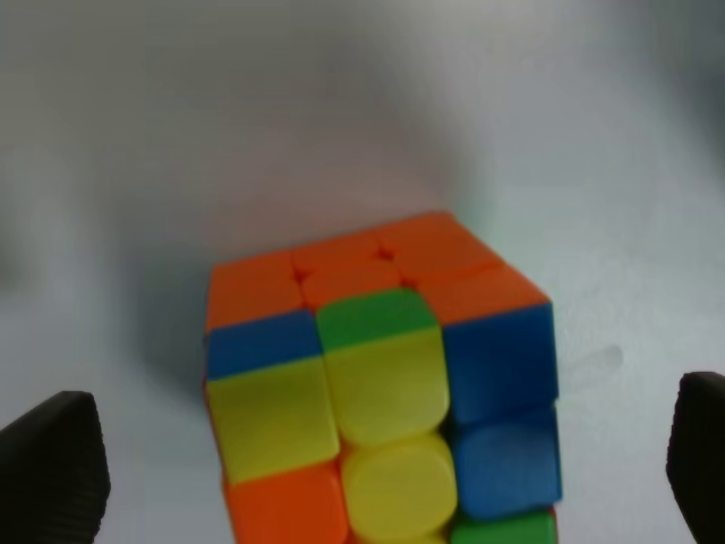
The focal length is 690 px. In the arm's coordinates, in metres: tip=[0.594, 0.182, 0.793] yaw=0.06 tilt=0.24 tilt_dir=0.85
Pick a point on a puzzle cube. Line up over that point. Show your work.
Puzzle cube: at (381, 384)
Where the gripper would land: (387, 434)
Error right in the picture ~ -0.003 m
Error up in the picture ~ 0.013 m
Picture right, in the arm's axes = (cos(yaw), sin(yaw)) = (cos(0.06), sin(0.06)) = (0.998, 0.060)
Picture up, in the arm's axes = (-sin(yaw), cos(yaw)) = (-0.060, 0.998)
Move = error right * picture right + error up * picture up = -0.003 * (0.998, 0.060) + 0.013 * (-0.060, 0.998) = (-0.004, 0.013) m
Target = tip + move = (0.594, 0.182) + (-0.004, 0.013) = (0.590, 0.195) m
Length of the move = sqrt((-0.004)**2 + 0.013**2) = 0.014 m
Lined up before the move (within 0.02 m)? 0.014 < 0.02, so yes
